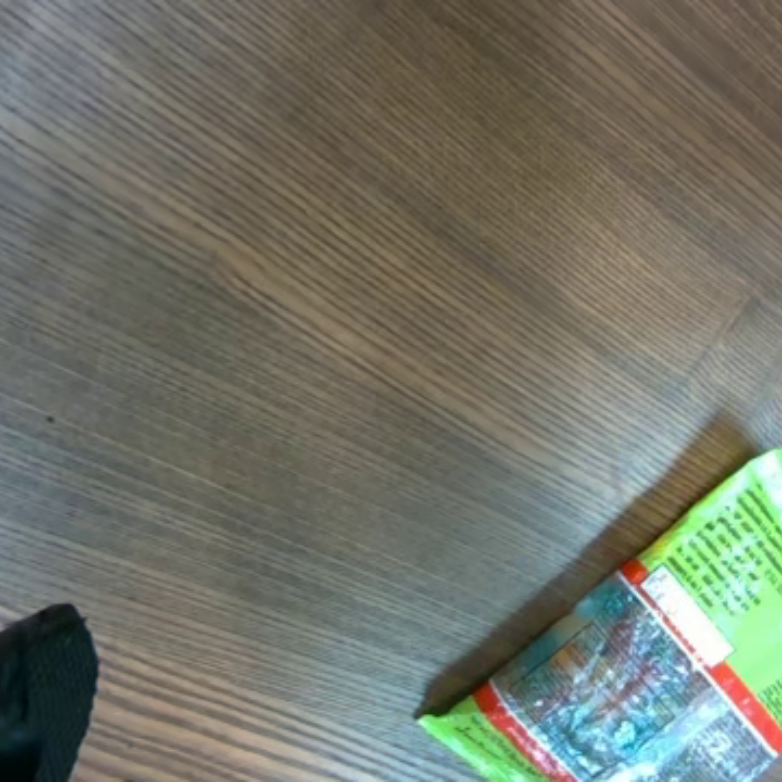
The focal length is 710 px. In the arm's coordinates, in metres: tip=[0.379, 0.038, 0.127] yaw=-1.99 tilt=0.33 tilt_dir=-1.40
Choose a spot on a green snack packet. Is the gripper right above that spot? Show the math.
Green snack packet: pixel (674, 650)
Where the gripper would land: (326, 381)
Gap right in the image ≈ 0.128 m
Gap up in the image ≈ -0.110 m
Image right, in the arm's axes = (cos(yaw), sin(yaw)) = (cos(-1.99), sin(-1.99)) = (-0.407, -0.913)
Image up, in the arm's axes = (-sin(yaw), cos(yaw)) = (0.913, -0.407)
Move = gap right · image right + gap up · image up = 0.128 · (-0.407, -0.913) + (-0.110) · (0.913, -0.407) = (-0.153, -0.072) m
New position = tip + move = (0.379, 0.038) + (-0.153, -0.072) = (0.226, -0.034) m
Distance to move = √((-0.153)² + (-0.072)²) = 0.169 m
Lined up (within 0.02 m)? 0.169 ≥ 0.02, so no
